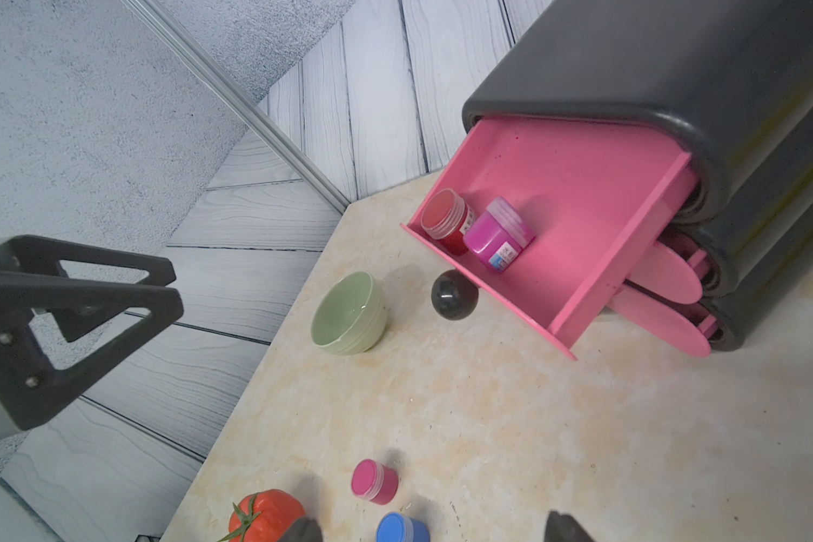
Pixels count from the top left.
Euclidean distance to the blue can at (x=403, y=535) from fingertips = 9 inches.
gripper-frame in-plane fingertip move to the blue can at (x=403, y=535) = 1 inch to the left, 7 inches down.
